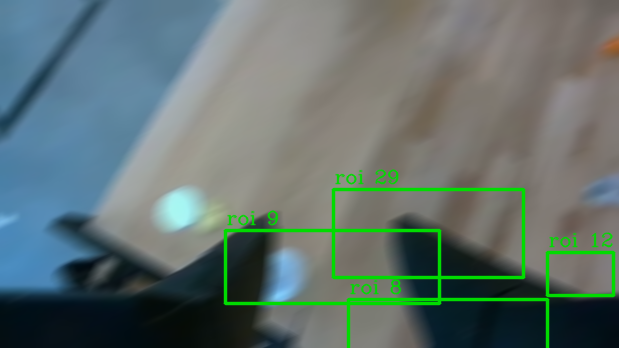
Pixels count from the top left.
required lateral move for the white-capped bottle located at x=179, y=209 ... left
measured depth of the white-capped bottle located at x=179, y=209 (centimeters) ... 20.3
